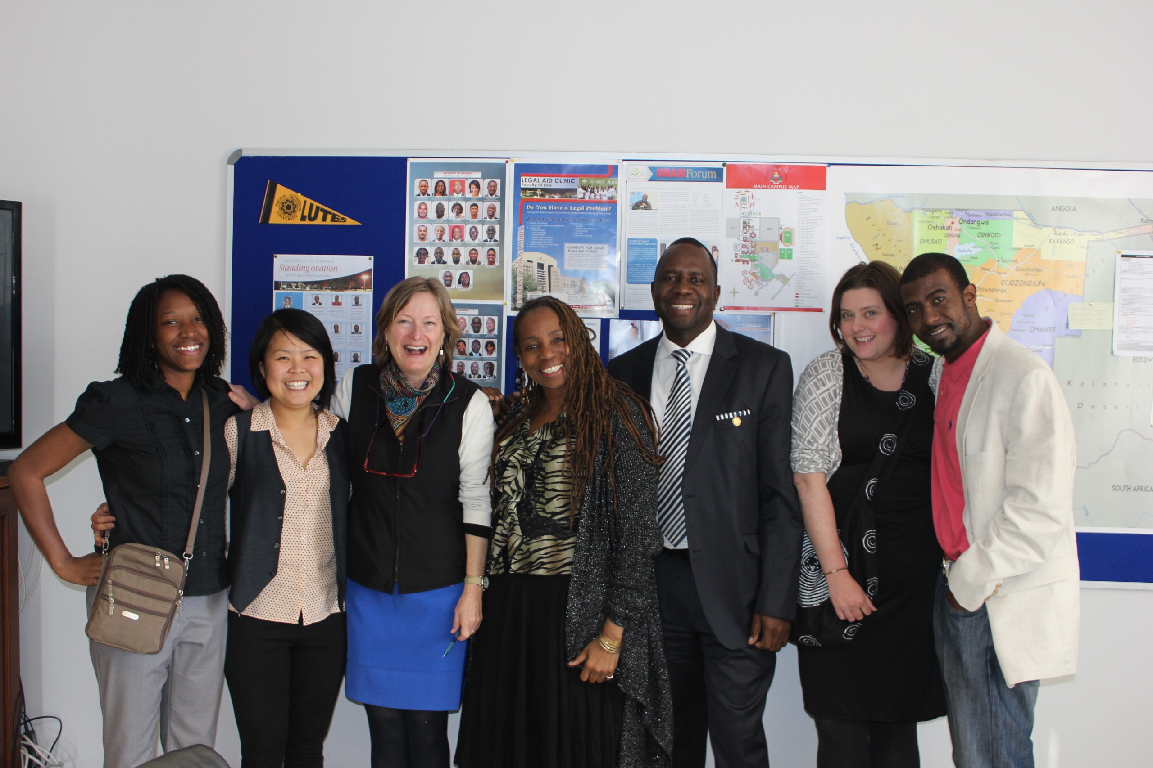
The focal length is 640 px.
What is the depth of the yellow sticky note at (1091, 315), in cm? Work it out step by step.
Endpoints: (1068, 315), (1113, 316)
Actual size ~ 17.0 cm
Size in pixels = sqrt((1113 - 1068)**2 + (316 - 315)**2) = 45 px
Distance from the camera = focal length * actual size / size in pixels = 640 * 17.0 / 45 = 241.8 cm
